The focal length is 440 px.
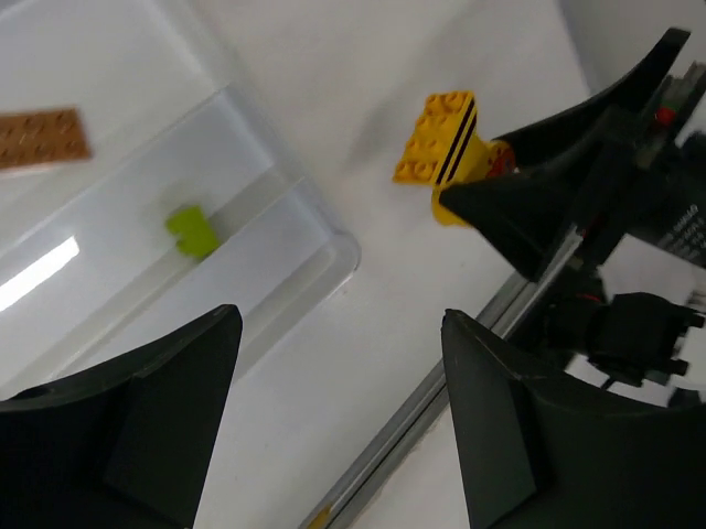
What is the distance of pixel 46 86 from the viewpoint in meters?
0.263

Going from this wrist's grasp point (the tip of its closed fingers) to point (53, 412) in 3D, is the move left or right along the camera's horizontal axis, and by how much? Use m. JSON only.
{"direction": "left", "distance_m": 0.037}

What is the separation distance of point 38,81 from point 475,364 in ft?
0.994

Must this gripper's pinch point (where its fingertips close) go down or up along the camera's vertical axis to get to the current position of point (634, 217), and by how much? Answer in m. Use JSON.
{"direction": "up", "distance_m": 0.041}

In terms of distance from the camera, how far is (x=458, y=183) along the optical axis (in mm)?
260

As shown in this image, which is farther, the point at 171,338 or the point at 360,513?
the point at 360,513

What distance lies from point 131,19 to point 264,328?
23.6 cm

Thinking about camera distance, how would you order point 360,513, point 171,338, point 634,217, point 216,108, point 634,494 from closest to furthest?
point 634,494 < point 171,338 < point 634,217 < point 216,108 < point 360,513

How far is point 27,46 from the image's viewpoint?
256 mm

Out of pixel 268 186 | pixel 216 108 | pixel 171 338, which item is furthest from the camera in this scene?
pixel 268 186

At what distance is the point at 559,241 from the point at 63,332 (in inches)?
12.06

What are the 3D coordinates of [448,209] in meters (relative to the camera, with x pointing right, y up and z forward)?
(0.060, 0.037, 0.275)

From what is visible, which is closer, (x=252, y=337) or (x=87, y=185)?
(x=87, y=185)

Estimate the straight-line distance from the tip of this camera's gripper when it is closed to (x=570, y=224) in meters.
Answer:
0.129

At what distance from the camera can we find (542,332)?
0.518 meters

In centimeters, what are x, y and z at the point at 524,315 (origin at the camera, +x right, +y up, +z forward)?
(20.0, -5.5, 50.5)

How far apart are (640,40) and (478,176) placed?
1.337 feet

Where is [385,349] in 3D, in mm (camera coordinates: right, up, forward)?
(31, -79, 420)

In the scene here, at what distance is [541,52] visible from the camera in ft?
1.567

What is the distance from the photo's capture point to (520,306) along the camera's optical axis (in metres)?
0.505

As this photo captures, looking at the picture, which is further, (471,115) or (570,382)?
(471,115)

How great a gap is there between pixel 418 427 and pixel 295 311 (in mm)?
194

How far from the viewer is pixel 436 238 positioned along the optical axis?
0.434 metres

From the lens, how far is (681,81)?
192 millimetres

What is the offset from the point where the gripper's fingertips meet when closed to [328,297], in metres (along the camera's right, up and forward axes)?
(-0.015, -0.008, 0.225)

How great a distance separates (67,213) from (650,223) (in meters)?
0.334

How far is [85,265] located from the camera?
0.284 metres
